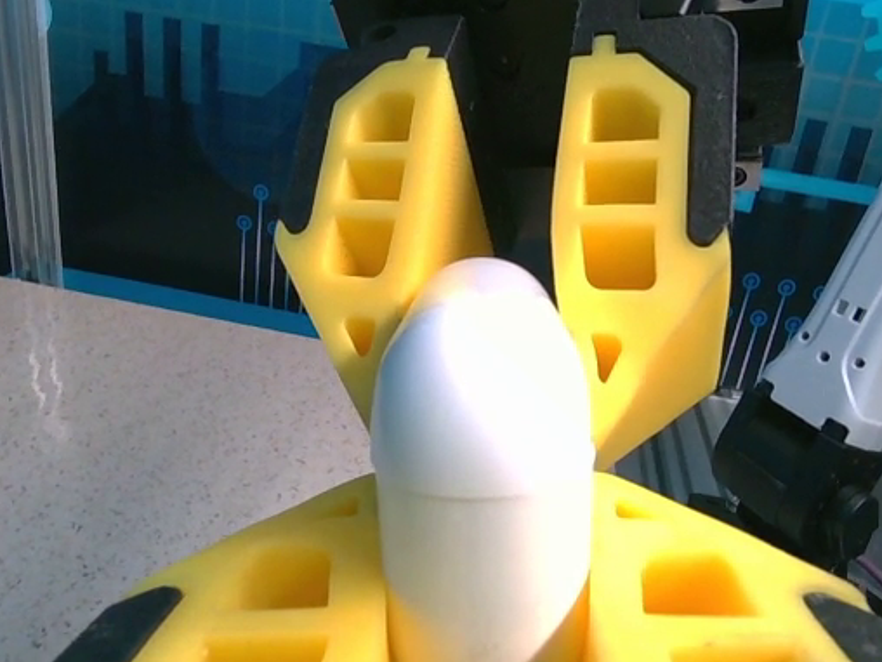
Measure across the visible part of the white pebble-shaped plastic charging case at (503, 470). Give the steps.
Real size ≈ 2.0 cm
Edges: (378, 483), (594, 461)
Size in pixels = √((594 − 378)² + (483 − 461)²) = 217 px
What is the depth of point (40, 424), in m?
0.522
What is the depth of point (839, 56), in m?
0.626
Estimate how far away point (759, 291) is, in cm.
70.5
